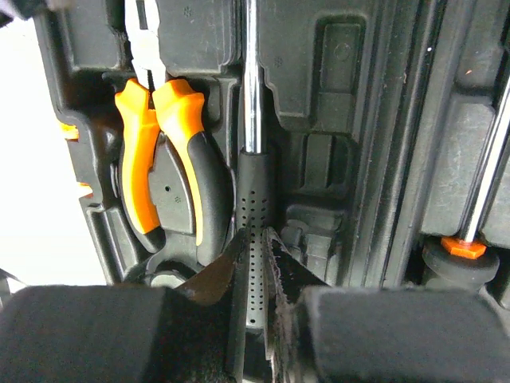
Question: If the photo were rotated 90 degrees clockwise, would the thin shiny steel shaft near 496,136 appear above or below the pliers near 176,113?
Answer: below

Question: Of the thin shiny steel shaft near 496,136 and the pliers near 176,113, how many sit further left in the photo than the pliers near 176,113: one or none?
Answer: none

